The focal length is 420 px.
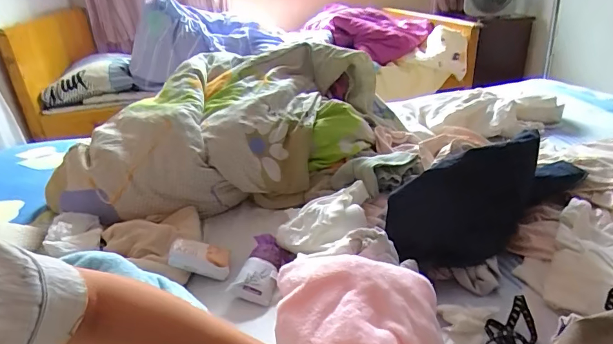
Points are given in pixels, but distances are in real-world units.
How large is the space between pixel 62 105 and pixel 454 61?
179.7 centimetres

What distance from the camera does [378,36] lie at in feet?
6.848

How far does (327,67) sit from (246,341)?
874 mm

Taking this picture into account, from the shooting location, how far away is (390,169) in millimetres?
804

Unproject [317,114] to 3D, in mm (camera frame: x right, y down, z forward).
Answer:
(22, -120, 871)

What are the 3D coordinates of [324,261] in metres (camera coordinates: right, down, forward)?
(0.022, 0.110, 0.505)

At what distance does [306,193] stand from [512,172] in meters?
0.378

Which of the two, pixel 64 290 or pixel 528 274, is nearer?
pixel 64 290

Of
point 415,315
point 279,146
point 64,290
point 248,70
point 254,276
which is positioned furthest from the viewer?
point 248,70

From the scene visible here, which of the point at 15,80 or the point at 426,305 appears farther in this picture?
the point at 15,80

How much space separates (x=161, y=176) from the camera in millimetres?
758

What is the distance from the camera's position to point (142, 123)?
82.4 centimetres

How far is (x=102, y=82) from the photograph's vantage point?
1.854 m

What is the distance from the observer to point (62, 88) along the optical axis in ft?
5.993

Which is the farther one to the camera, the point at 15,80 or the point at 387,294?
the point at 15,80

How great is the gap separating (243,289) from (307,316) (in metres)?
0.178

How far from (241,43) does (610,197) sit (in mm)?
1620

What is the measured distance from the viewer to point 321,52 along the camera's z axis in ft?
3.440

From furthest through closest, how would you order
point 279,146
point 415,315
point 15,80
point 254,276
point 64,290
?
point 15,80, point 279,146, point 254,276, point 415,315, point 64,290

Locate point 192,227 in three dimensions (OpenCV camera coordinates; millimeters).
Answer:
(-205, 101, 748)

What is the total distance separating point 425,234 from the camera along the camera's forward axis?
70.0 centimetres

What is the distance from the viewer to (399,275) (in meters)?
0.489

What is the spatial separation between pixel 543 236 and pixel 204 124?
642 mm
